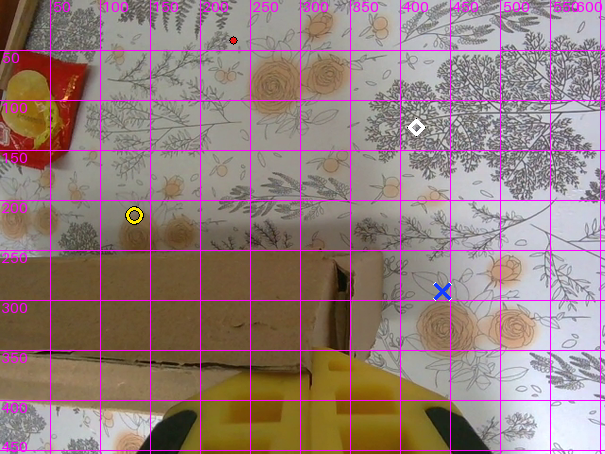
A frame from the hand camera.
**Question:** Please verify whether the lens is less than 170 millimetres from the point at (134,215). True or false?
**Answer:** false

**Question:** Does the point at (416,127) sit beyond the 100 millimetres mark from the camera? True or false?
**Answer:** true

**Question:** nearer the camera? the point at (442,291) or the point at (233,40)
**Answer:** point at (442,291)

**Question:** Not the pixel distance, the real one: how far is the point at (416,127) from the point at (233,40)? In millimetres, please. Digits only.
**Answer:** 163

